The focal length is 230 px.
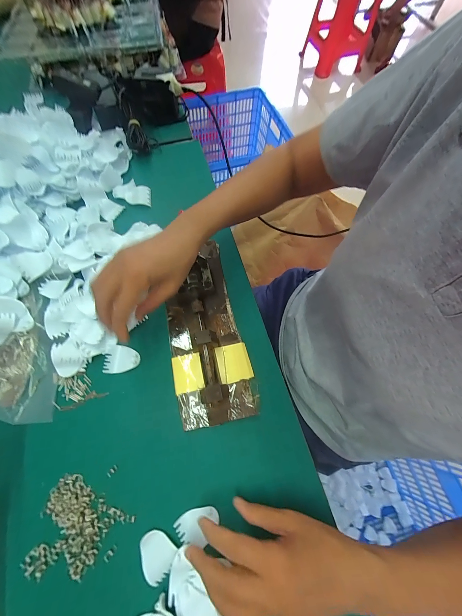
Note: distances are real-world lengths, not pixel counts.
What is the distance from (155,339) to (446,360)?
0.334 meters

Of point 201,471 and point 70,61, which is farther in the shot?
point 70,61

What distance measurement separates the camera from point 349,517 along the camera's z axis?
812 mm

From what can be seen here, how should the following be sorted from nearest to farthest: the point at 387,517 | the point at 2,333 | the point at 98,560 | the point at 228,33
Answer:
1. the point at 98,560
2. the point at 2,333
3. the point at 387,517
4. the point at 228,33

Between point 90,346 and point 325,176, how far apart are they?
40.6 cm

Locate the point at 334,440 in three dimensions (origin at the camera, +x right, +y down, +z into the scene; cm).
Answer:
(18.0, 23.2, 40.9)

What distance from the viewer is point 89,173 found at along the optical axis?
42.1 centimetres

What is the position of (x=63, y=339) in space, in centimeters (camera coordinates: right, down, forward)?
(-23.8, 4.5, 33.2)

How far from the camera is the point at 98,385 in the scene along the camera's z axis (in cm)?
32.5

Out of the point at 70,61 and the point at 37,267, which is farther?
the point at 70,61

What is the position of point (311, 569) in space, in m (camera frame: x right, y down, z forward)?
(0.069, 0.226, 0.201)

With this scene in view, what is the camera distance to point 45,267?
1.168 feet

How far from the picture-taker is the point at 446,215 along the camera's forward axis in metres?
0.178

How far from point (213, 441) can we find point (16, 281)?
37.0 centimetres

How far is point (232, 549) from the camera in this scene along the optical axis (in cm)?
21.4

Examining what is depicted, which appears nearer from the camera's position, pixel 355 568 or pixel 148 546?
pixel 355 568

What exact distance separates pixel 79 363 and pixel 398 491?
3.732 feet

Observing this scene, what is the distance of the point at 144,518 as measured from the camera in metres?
0.271

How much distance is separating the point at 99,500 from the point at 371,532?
1.009 meters

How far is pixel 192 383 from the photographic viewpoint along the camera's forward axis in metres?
0.319

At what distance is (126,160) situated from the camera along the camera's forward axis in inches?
18.16

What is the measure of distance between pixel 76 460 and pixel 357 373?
0.356 meters

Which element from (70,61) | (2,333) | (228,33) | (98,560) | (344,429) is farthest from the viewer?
(228,33)
